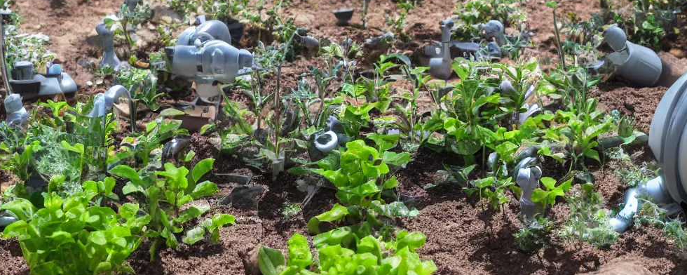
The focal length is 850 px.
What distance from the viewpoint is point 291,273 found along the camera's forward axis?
8.31 feet

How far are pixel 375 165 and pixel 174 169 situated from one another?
740 millimetres

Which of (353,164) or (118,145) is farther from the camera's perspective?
(118,145)

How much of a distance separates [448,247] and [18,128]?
1.82m

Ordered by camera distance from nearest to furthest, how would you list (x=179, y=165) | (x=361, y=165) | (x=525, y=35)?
(x=361, y=165) → (x=179, y=165) → (x=525, y=35)

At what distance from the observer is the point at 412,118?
3667 mm

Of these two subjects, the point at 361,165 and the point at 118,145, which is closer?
the point at 361,165

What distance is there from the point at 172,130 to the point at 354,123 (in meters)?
0.77

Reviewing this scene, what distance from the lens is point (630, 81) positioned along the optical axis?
4.34 m

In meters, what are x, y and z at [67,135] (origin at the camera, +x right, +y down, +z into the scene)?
(-1.10, -0.01, 3.37)

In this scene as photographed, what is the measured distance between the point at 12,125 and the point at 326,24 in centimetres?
234

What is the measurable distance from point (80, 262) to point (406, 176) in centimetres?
146

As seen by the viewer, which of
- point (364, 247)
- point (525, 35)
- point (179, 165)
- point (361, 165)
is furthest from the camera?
point (525, 35)

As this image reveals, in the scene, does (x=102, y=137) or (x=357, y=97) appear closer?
(x=102, y=137)

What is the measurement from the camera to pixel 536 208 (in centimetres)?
319

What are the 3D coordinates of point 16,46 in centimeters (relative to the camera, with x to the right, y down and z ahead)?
(-166, -46, 426)

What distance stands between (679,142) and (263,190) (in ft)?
5.16

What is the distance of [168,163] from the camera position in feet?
10.1

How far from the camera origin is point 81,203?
109 inches

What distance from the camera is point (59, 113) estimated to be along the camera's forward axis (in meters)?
4.00

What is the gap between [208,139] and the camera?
12.4ft

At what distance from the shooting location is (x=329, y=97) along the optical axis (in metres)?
4.19

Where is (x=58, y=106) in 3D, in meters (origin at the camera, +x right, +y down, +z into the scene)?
(-1.21, -0.13, 3.58)
